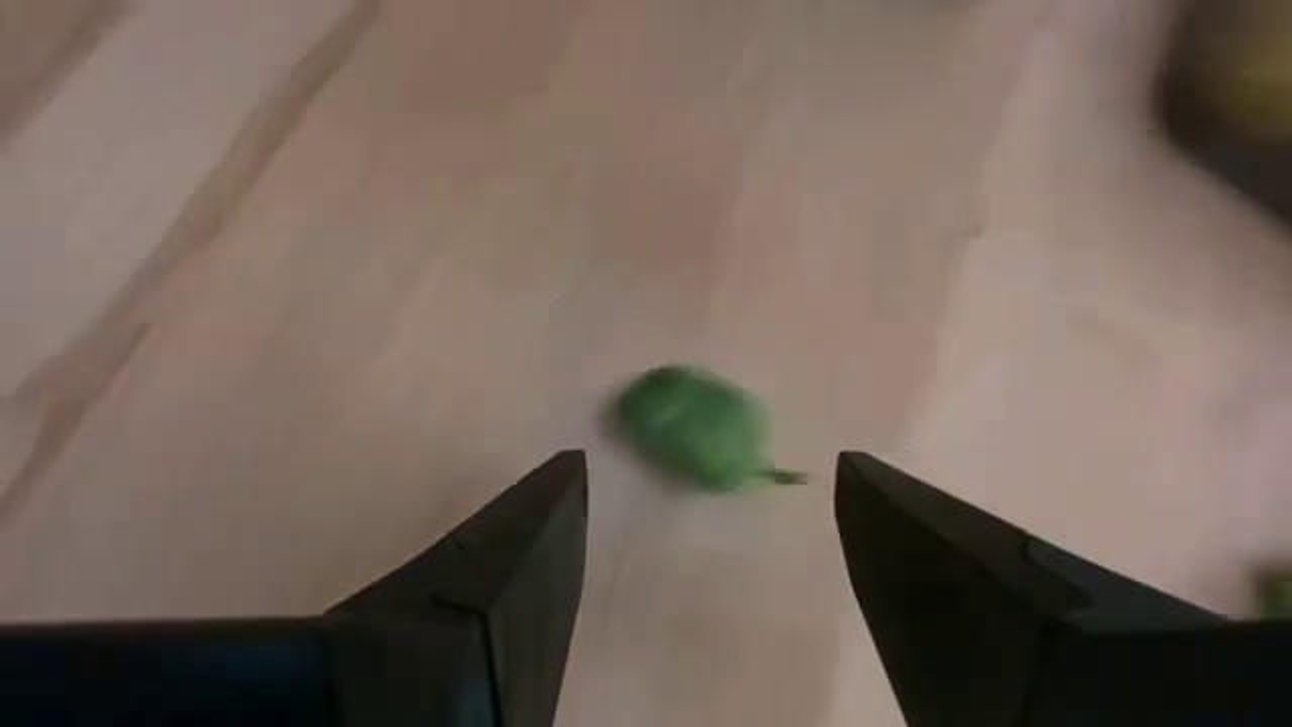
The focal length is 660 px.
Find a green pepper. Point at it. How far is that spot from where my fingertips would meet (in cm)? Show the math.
Where the fingertips would meet: pixel (712, 480), depth ≈ 10.9 cm
Green pepper: pixel (693, 421), depth ≈ 15.1 cm
Forward = object depth - fingertip depth = 15.1 - 10.9 = 4.2 cm
Right of the fingertips ≈ 0.0 cm
Down from the fingertips ≈ -0.7 cm
Straight-line distance = √(forward² + right² + down²) = √(4.2² + 0.0² + (-0.7)²) = 4.3 cm
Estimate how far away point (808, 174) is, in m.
0.201
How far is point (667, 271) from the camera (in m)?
0.182
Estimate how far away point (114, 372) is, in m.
0.142
